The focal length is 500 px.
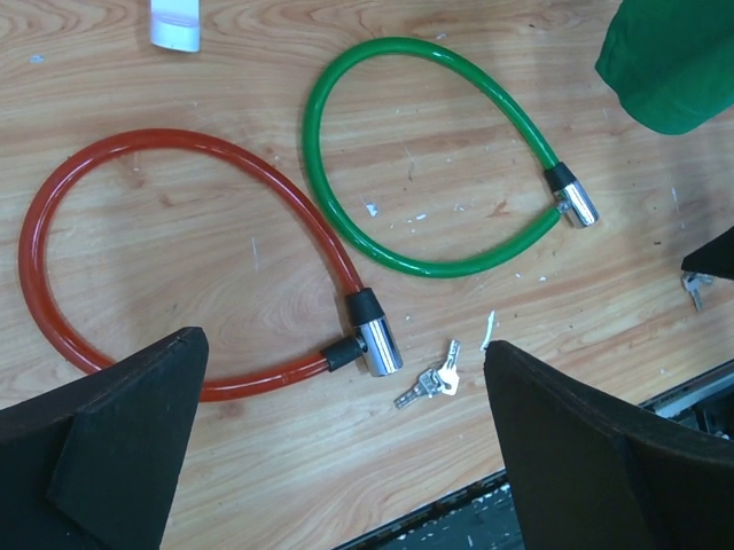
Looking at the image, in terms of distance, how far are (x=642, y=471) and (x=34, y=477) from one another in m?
0.085

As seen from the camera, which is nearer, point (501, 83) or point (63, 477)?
point (63, 477)

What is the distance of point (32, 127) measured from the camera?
0.286m

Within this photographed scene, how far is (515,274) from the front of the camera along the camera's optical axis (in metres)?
0.417

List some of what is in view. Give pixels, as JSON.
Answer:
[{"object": "green cable lock", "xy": [309, 127]}, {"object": "red cable lock", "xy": [162, 139]}]

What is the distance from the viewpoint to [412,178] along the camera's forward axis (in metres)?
0.385

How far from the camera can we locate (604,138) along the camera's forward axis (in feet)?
1.542

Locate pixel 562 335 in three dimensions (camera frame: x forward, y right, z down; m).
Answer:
(0.432, 0.168, 0.052)

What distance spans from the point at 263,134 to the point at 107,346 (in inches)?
6.77

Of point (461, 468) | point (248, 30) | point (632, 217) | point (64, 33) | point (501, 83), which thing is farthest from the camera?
point (632, 217)

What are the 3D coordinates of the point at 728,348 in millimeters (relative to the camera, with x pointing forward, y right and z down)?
(517, 370, 76)

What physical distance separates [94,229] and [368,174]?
19.0 centimetres

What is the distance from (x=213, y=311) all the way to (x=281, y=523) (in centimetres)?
14.9

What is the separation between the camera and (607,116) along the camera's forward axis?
0.473 metres

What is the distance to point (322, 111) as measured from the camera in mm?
351

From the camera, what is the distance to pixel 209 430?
0.313 meters

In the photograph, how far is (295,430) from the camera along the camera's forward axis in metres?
0.335

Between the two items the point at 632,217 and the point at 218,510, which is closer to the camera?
the point at 218,510
